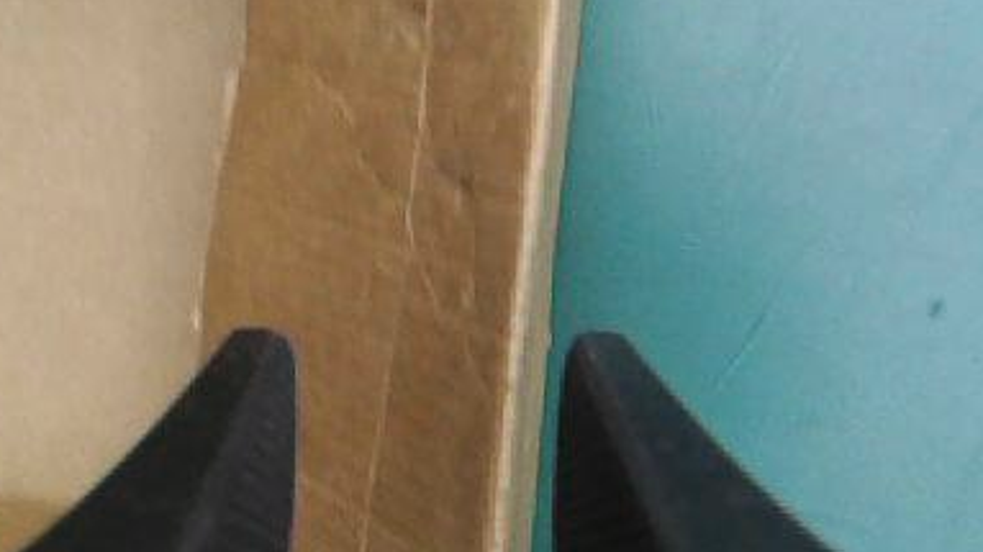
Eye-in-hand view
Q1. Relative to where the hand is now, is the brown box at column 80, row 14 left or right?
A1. My answer: left.

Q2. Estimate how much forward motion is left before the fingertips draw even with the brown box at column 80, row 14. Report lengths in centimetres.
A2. Roughly 20.3 centimetres.

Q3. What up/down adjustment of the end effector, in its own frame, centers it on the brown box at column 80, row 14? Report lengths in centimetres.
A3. You'd move 2.2 centimetres down.

